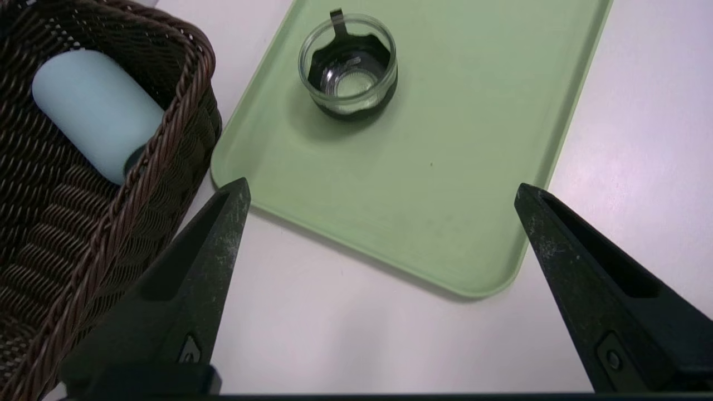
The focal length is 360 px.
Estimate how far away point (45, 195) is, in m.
0.334
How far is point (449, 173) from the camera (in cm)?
29.0
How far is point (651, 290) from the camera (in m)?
0.077
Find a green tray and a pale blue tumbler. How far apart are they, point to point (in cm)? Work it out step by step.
Green tray: pixel (445, 167), depth ≈ 29.2 cm
Pale blue tumbler: pixel (94, 114), depth ≈ 26.6 cm
Offset in the image plane ≈ 27.1 cm
Depth offset = 29.2 − 26.6 = 2.6 cm
Distance = √(offset in the image plane² + depth offset²) = √(27.1² + 2.6²) = 27.2 cm
